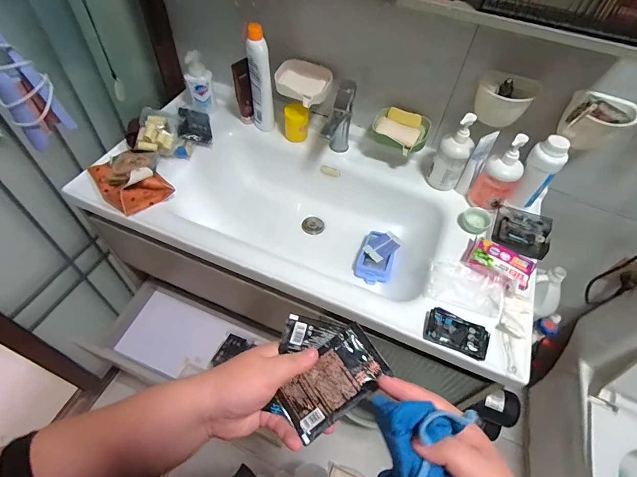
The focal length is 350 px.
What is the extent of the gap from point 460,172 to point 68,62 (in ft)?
3.027

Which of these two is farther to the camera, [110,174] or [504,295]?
[110,174]

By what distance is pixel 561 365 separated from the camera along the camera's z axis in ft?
3.793

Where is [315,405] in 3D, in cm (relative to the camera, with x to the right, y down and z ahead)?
(-0.3, 14.7, 31.2)

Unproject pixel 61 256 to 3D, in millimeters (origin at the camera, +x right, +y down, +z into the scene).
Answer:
(-683, 47, 942)

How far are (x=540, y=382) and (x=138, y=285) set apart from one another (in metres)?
1.400

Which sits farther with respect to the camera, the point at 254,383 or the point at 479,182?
the point at 479,182

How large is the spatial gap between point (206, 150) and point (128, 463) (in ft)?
2.500

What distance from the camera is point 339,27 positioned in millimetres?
808

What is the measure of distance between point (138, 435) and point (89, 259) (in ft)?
2.916

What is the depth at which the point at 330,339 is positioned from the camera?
0.329 m

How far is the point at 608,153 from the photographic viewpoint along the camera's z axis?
0.751m

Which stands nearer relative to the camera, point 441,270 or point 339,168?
point 441,270

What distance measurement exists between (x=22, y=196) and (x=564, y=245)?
132.3cm

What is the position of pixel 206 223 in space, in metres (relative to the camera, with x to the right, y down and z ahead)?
(-0.281, -0.037, 0.890)

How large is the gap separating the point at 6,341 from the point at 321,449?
3.075ft

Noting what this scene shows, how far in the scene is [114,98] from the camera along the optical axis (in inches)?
35.35

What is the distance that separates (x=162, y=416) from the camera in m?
0.282

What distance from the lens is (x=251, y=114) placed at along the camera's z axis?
0.983 m

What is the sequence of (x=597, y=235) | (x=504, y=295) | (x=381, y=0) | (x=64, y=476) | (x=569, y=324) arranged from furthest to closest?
(x=569, y=324) → (x=597, y=235) → (x=381, y=0) → (x=504, y=295) → (x=64, y=476)

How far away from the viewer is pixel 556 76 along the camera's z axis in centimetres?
68.8

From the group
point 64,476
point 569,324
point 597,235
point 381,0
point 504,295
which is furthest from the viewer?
point 569,324

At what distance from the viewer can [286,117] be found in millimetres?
907
